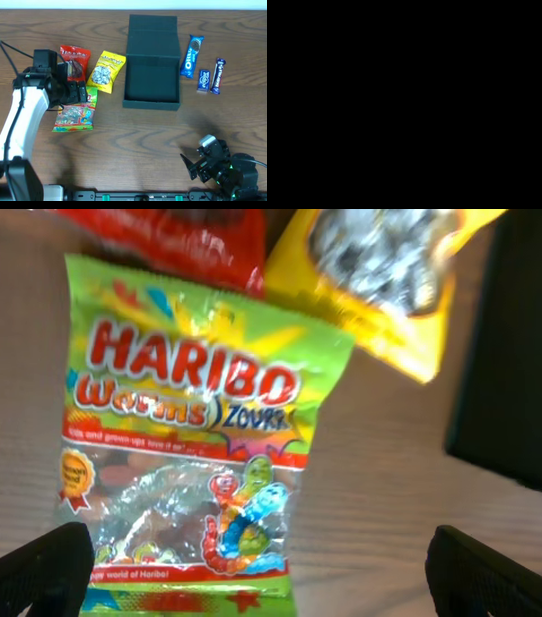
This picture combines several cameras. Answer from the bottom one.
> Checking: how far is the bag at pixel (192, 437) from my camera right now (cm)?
Its depth is about 19.0 centimeters.
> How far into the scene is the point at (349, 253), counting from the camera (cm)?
Around 18.4 centimeters.
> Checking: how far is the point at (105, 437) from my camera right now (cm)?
Roughly 17.7 centimeters from the viewpoint.
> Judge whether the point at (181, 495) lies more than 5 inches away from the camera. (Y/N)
Y
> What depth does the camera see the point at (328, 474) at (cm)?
Around 23.4 centimeters.
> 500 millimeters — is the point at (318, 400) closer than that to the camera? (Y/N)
Y
